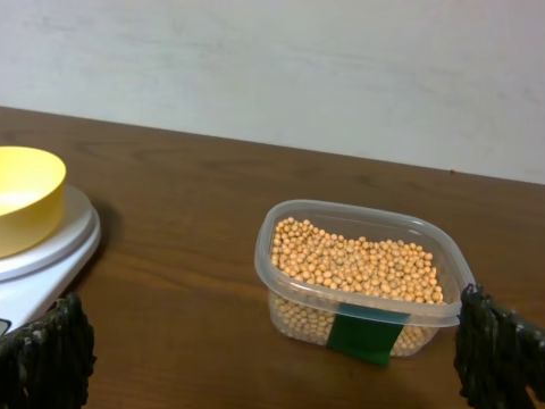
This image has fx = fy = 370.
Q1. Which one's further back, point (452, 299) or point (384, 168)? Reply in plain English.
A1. Of point (452, 299) and point (384, 168), the one with the larger depth is point (384, 168).

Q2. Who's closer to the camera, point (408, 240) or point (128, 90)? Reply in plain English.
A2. Of point (408, 240) and point (128, 90), nearest the camera position is point (408, 240).

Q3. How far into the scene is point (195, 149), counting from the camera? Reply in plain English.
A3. The scene depth at point (195, 149) is 56.2 cm.

